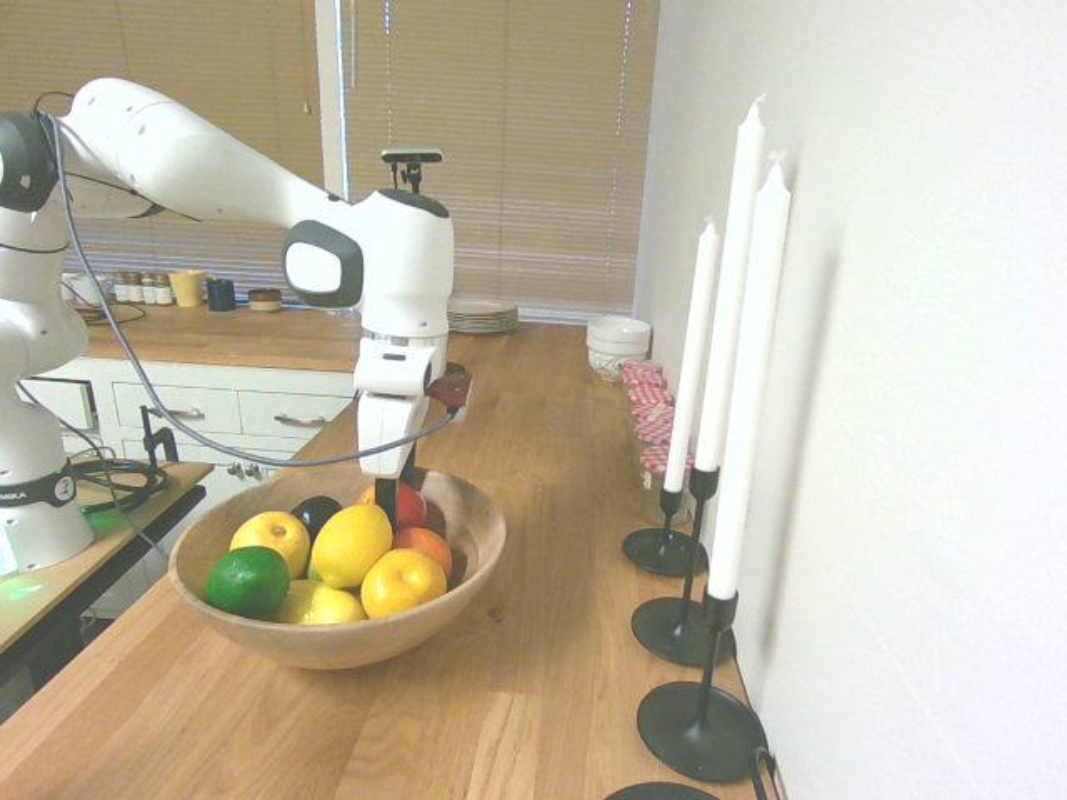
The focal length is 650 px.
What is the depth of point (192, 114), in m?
0.70
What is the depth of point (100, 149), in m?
0.69
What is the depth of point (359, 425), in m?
0.59
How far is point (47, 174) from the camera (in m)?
0.71
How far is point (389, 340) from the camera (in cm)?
62.3
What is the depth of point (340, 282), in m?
0.61
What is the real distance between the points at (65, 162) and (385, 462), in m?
0.51
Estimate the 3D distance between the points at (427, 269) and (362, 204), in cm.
9.0
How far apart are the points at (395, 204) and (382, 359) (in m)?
0.14
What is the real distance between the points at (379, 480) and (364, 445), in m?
0.07
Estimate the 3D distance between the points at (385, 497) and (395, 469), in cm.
6.7
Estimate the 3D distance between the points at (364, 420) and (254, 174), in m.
0.34
